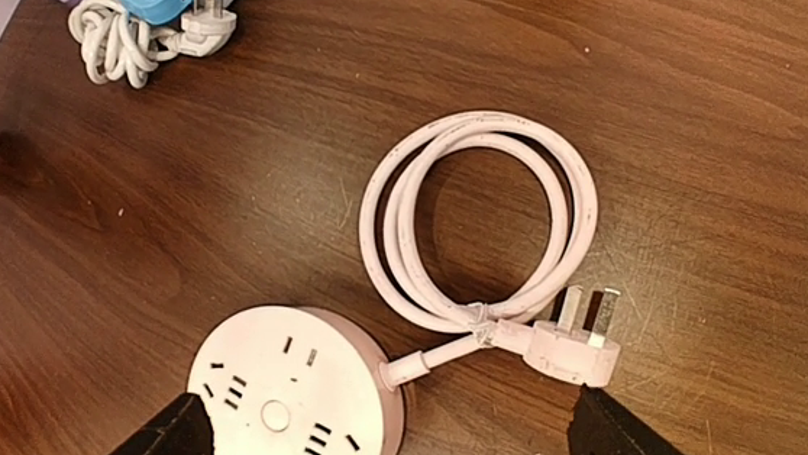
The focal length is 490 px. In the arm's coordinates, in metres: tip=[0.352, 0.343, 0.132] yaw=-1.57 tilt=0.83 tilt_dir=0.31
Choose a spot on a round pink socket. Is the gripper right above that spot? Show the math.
Round pink socket: pixel (294, 415)
Going straight down, the gripper lands at: (479, 379)
Error right in the picture ~ -0.074 m
Error up in the picture ~ -0.014 m
Picture right, in the arm's axes = (cos(yaw), sin(yaw)) = (cos(-1.57), sin(-1.57)) = (0.001, -1.000)
Picture up, in the arm's axes = (-sin(yaw), cos(yaw)) = (1.000, 0.001)
Move = error right * picture right + error up * picture up = -0.074 * (0.001, -1.000) + (-0.014) * (1.000, 0.001) = (-0.014, 0.074) m
New position = tip + move = (0.352, 0.343) + (-0.014, 0.074) = (0.338, 0.417) m
Length of the move = sqrt((-0.014)**2 + 0.074**2) = 0.075 m
Lined up (within 0.02 m)? 0.075 >= 0.02, so no
